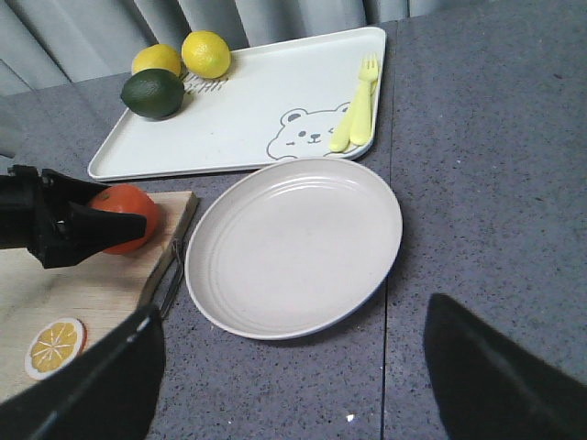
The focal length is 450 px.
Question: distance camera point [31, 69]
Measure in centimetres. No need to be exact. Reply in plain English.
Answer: 83 centimetres, roughly.

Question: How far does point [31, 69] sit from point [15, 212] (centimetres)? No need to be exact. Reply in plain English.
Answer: About 59 centimetres.

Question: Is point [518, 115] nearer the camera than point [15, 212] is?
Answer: No

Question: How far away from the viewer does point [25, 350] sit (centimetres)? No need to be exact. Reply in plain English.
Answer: I'd say 41 centimetres.

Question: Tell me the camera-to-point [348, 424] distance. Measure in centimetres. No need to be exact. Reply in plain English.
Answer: It's roughly 30 centimetres from the lens.

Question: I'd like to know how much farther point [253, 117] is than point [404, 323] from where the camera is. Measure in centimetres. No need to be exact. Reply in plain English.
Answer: 24 centimetres, approximately.

